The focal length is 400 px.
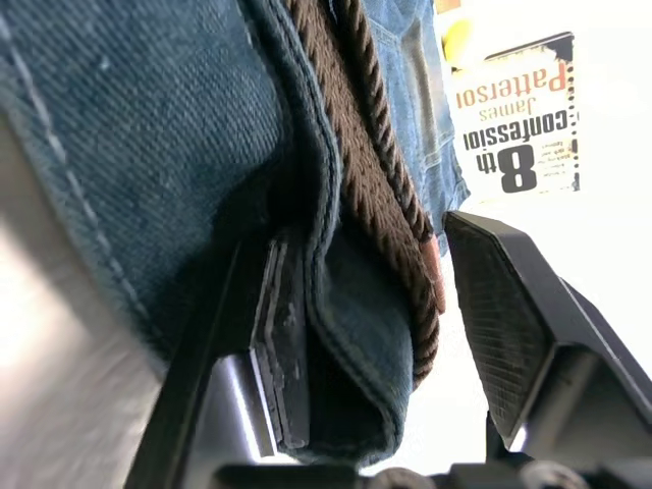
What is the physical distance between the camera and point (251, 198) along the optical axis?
3.16 inches

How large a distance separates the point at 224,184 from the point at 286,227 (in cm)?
1.5

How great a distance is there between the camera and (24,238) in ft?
0.21

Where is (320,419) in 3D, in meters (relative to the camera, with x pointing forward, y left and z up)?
(0.083, 0.001, -0.037)

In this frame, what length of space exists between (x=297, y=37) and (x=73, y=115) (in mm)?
44

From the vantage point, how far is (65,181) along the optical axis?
63 mm

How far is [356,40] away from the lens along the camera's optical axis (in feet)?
0.32

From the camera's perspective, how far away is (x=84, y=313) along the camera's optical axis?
0.07 meters

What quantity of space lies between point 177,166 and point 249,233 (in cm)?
1.9

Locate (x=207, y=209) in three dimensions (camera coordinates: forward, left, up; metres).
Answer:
(0.079, 0.023, 0.006)

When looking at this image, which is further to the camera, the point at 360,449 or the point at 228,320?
the point at 360,449

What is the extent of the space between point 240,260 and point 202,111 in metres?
0.03

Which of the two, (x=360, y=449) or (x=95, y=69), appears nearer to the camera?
(x=95, y=69)

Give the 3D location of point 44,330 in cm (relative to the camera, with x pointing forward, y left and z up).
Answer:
(6.7, 4.7, -1.5)

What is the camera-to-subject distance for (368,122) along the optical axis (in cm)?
10.1

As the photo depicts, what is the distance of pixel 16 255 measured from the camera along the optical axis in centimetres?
6.2

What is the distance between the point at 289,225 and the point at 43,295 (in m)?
0.04

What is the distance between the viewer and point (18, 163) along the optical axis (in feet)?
0.20

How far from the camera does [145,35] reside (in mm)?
65

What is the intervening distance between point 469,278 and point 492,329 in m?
0.01
